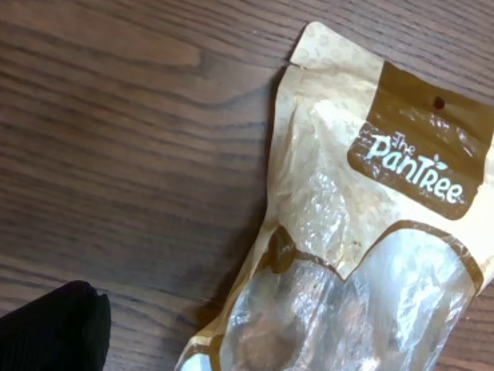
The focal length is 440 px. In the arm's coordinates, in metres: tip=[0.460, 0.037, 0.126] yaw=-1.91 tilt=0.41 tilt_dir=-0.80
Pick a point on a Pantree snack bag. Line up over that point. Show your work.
Pantree snack bag: at (411, 175)
Spot straight below the gripper: (257, 197)
Offset right in the image ≈ 0.073 m
Offset up in the image ≈ 0.014 m
Image right, in the arm's axes = (cos(yaw), sin(yaw)) = (cos(-1.91), sin(-1.91)) = (-0.333, -0.943)
Image up, in the arm's axes = (-sin(yaw), cos(yaw)) = (0.943, -0.333)
Move = offset right × image right + offset up × image up = 0.073 × (-0.333, -0.943) + 0.014 × (0.943, -0.333) = (-0.011, -0.074) m
Goal = tip + move = (0.460, 0.037) + (-0.011, -0.074) = (0.449, -0.037) m
Distance to move = √((-0.011)² + (-0.074)²) = 0.075 m
Already lined up (within 0.02 m)? 0.075 ≥ 0.02, so no
